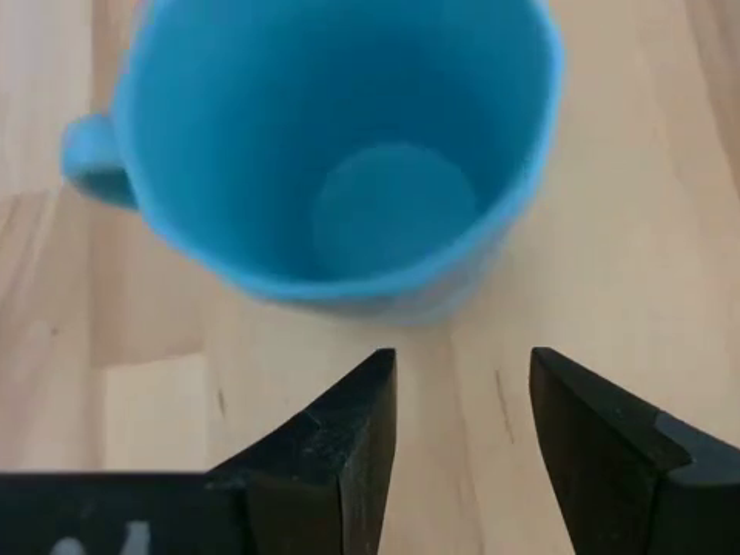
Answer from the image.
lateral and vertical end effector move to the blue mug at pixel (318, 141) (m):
0.05 left, 0.04 up
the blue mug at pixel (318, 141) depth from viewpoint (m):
0.17
